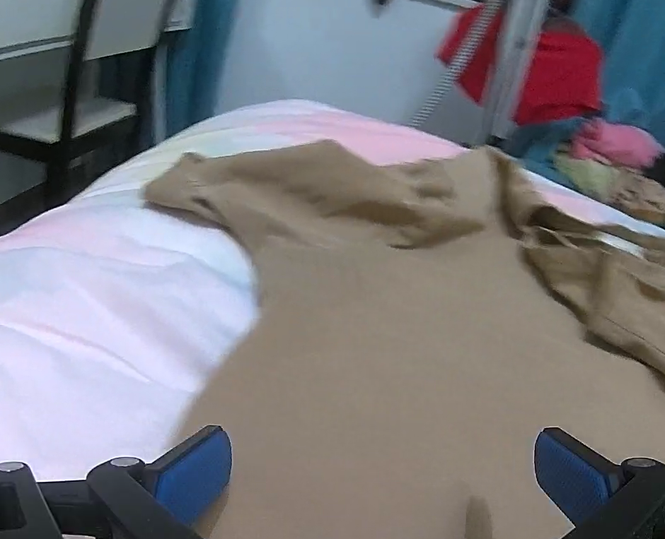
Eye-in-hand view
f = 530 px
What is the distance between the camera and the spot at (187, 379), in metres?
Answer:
0.21 metres
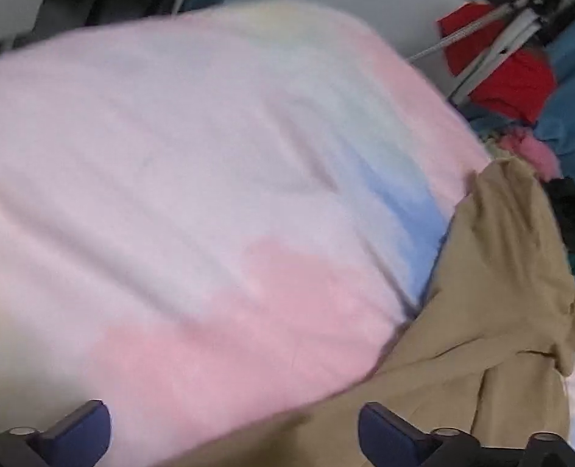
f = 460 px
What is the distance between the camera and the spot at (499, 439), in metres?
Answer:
0.29 metres
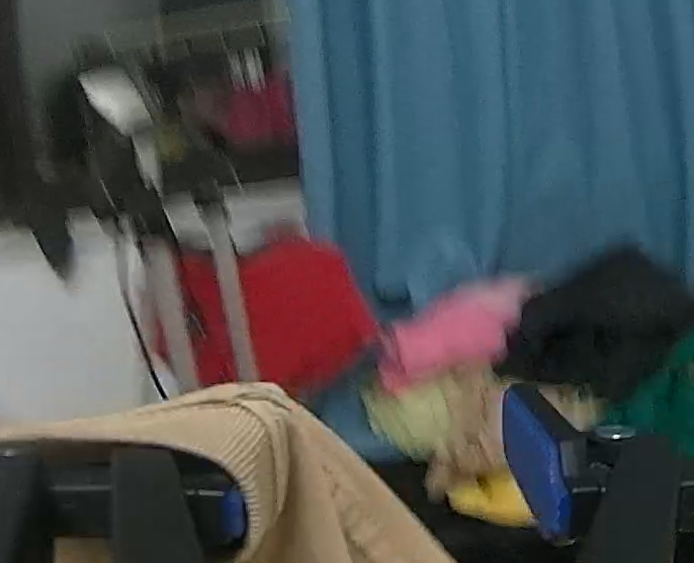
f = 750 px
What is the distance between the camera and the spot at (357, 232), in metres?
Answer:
1.48 metres
